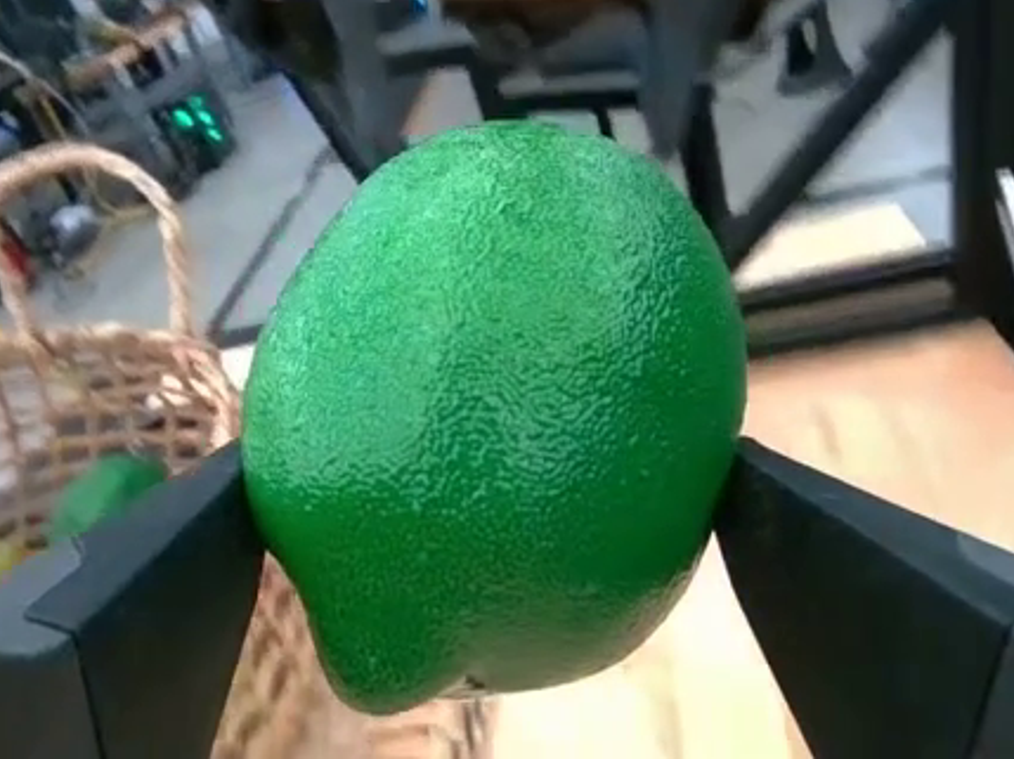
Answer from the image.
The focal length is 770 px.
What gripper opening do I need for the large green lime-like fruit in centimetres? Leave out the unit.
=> 6.0
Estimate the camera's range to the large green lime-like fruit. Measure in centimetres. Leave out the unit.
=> 7.9
